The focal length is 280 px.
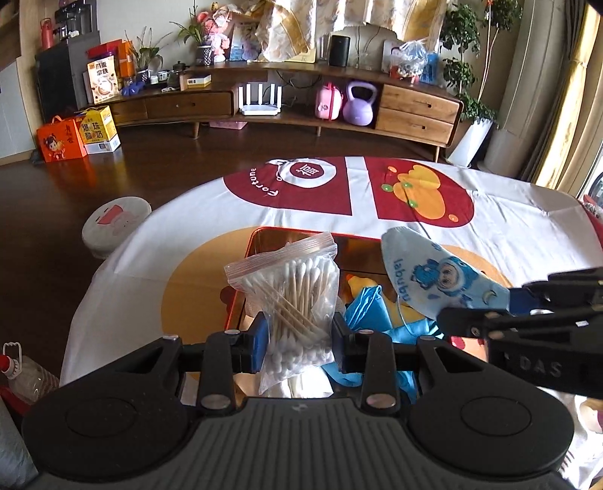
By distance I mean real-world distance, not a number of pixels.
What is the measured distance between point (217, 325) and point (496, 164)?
6.778 feet

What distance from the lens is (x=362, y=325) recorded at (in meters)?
0.22

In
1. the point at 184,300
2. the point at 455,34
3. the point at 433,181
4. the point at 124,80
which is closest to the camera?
the point at 184,300

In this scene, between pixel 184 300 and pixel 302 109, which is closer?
pixel 184 300

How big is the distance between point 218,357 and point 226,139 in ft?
5.82

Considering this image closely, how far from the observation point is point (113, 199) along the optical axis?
1207 mm

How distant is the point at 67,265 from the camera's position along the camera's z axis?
2.951 ft

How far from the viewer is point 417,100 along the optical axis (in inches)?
53.26

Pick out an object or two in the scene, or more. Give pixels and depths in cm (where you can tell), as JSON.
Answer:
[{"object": "mask", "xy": [437, 277], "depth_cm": 17.6}, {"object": "open red box", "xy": [294, 236]}, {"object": "white round robot vacuum", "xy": [115, 221], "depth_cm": 80.3}, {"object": "long wooden sideboard", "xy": [302, 102], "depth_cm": 169.0}]

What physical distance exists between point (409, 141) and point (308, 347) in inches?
76.46

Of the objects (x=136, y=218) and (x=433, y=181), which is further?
(x=136, y=218)

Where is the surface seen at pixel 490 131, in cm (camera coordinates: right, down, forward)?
(135.7, -84.6, 151.8)

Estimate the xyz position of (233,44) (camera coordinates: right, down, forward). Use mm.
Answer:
(-412, -1319, 1411)

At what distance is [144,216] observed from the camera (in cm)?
82.6

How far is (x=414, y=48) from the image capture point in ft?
4.04

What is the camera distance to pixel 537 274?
0.34 meters

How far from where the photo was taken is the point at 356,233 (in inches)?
14.83

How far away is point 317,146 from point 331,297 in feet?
5.29
